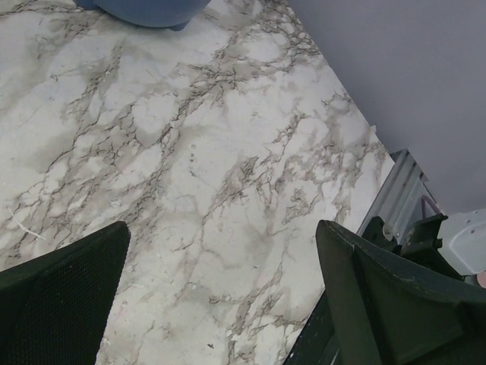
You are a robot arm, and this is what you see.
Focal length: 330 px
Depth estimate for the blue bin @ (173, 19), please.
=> approx. 40.3 centimetres
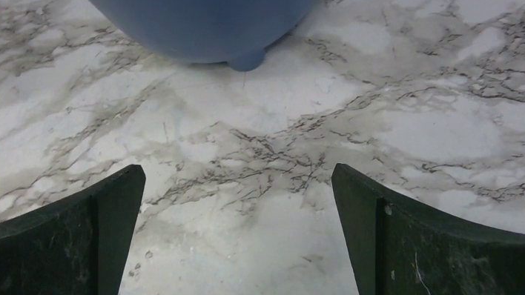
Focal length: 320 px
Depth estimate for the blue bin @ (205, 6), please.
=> approx. 18.8 centimetres
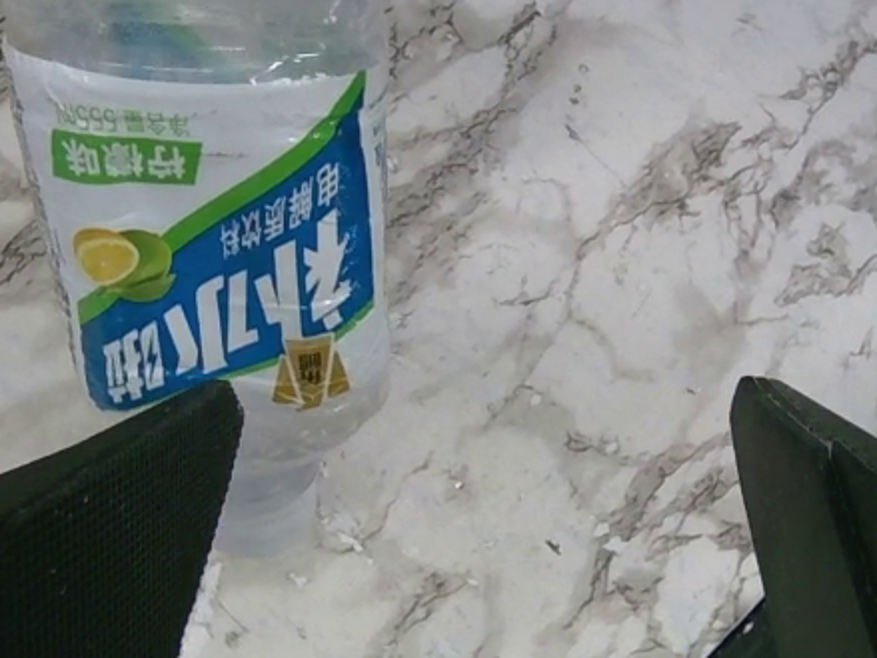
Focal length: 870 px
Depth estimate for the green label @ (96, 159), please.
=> approx. 14.2 centimetres
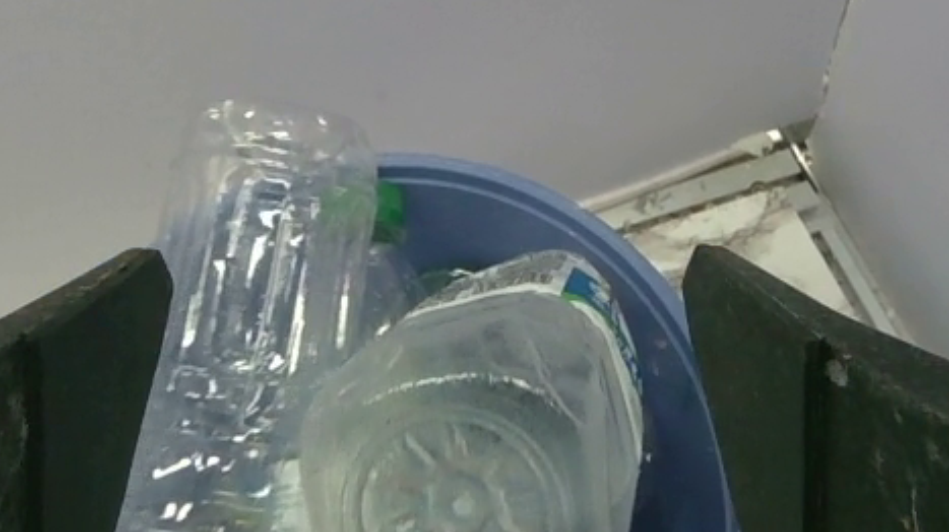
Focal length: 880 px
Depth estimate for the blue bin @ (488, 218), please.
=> approx. 33.4 centimetres
